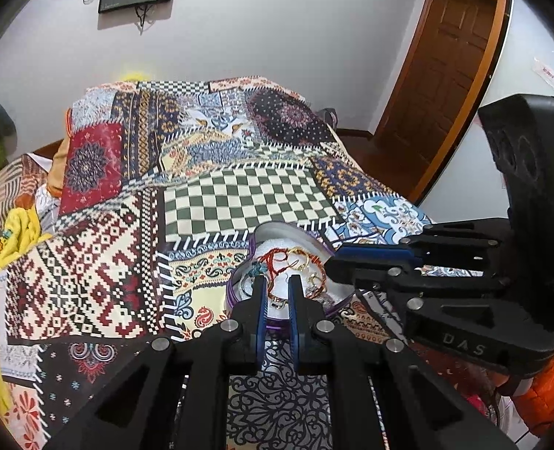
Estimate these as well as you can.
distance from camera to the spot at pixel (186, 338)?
approx. 5.7in
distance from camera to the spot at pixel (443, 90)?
approx. 45.8in
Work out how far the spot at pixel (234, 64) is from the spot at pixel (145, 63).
approx. 21.2in
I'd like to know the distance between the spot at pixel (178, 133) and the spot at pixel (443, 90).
approx. 74.4in
